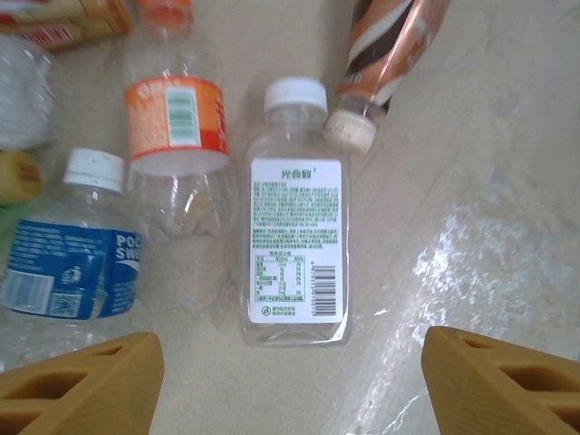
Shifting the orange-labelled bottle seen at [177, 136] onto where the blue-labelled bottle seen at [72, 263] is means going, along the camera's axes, 0.049 m left, 0.065 m down and 0.011 m back.
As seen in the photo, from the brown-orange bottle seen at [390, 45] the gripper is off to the left.
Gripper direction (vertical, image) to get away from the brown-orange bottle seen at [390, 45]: down.
